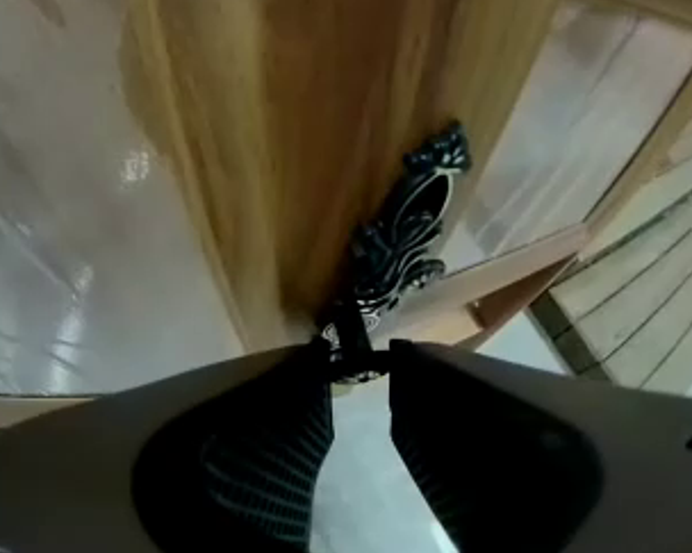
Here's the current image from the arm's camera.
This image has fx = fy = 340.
Q: Quick check: how far is pixel [442, 283] from pixel [540, 212] in millimeters?
A: 83 millimetres
Q: Quick check: how far is pixel [367, 488] from pixel [483, 196] in millimeters?
A: 550 millimetres
Q: Quick check: how far is pixel [615, 169] from pixel [588, 46] in millimeters?
A: 168 millimetres
Q: Tell me how far into the scene pixel [588, 46] sits, measured from the camera. Give it in millimeters.
A: 90 millimetres
Q: From the camera's viewpoint, is pixel [367, 488] closer in than pixel [540, 212]?
A: No
Q: What's the camera's distance to pixel [442, 283] in millimeters?
A: 240 millimetres
Q: i need the depth for pixel [611, 35]
Give it in millimeters.
A: 88 millimetres
Q: Give the depth of pixel [615, 169] relative to the camera. Give it in millimeters.
A: 212 millimetres
